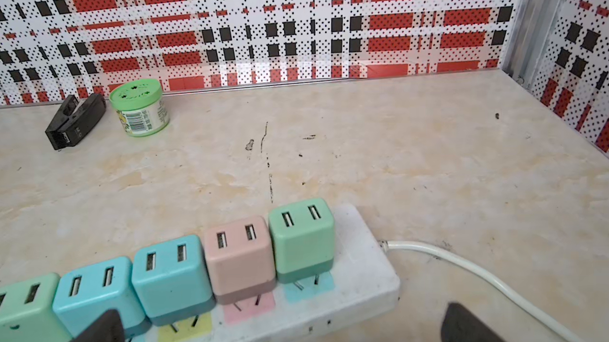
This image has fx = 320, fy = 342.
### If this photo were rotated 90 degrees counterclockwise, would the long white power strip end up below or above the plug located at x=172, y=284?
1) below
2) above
2) above

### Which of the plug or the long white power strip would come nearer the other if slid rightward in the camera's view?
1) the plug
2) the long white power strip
1) the plug

